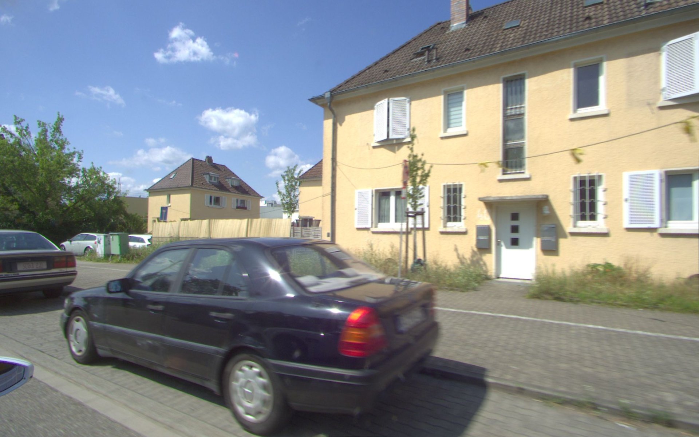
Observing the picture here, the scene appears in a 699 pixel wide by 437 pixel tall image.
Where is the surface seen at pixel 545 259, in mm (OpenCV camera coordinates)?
(5315, 896, 9693)

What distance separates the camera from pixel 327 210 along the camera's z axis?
13675mm

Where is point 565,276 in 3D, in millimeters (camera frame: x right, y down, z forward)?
(4956, 1133, 8209)

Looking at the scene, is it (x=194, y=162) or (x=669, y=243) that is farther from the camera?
(x=194, y=162)

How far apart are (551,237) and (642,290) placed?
2.53 meters

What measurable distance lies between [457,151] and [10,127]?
117 feet

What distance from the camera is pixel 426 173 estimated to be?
37.9 ft

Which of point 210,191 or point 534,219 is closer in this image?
point 534,219

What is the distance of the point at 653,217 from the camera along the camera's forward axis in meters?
8.45

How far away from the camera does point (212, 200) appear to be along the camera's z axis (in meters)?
43.2

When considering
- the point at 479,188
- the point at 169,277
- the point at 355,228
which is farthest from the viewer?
the point at 355,228

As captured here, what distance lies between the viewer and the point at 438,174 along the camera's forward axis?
37.2 ft

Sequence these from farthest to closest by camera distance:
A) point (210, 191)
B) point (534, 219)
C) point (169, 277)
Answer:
point (210, 191) → point (534, 219) → point (169, 277)

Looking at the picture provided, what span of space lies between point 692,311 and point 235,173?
4950 cm

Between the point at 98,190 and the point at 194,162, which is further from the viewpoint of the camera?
the point at 194,162

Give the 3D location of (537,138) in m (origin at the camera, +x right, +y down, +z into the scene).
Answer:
(5.18, -2.31, 9.89)

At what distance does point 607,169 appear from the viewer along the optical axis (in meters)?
9.01

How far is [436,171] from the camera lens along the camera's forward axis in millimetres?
11370

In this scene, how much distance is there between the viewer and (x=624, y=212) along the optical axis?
878 cm

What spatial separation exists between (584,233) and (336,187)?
800cm

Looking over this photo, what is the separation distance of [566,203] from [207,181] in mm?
41110

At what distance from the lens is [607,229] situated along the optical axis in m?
8.94

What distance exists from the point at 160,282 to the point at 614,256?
393 inches
